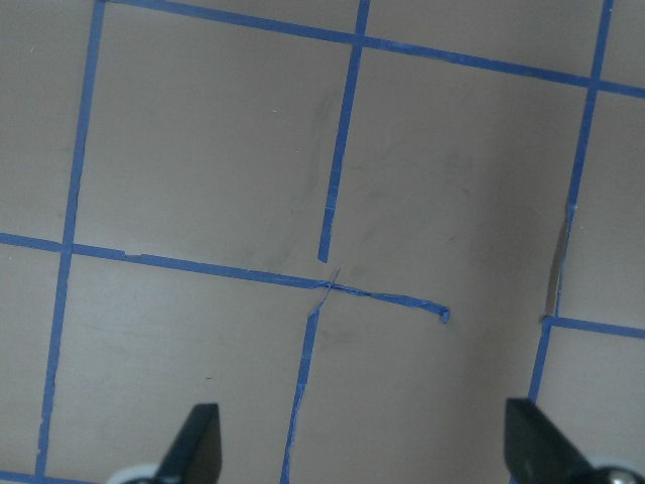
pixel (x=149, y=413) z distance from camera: 0.47 metres
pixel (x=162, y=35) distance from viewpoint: 0.44 metres
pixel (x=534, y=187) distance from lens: 0.47 metres
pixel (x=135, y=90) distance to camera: 0.44 metres
